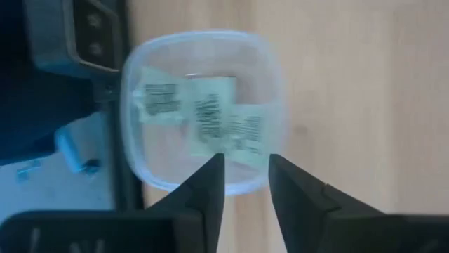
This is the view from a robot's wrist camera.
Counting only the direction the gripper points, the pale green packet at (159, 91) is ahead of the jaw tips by 3cm.
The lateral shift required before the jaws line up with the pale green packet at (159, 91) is 5cm to the left.
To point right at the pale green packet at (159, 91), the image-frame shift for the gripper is up.
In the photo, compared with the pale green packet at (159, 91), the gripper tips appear lower.
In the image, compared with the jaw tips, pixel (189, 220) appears lower.
